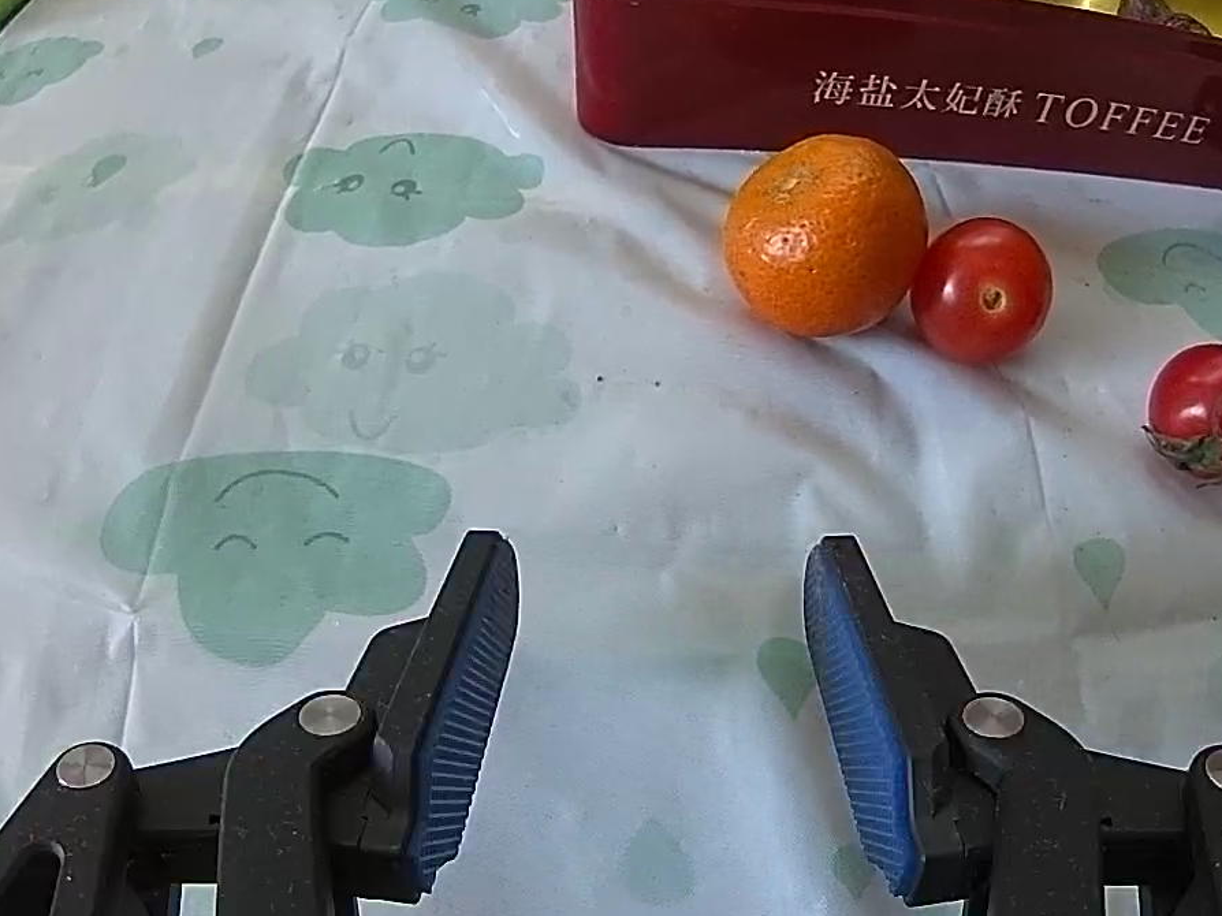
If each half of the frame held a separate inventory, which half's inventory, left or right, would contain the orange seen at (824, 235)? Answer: right
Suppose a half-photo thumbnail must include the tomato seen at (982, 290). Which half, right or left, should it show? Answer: right
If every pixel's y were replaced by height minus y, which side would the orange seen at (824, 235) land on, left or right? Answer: right
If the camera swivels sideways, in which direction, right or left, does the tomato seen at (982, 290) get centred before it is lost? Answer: right
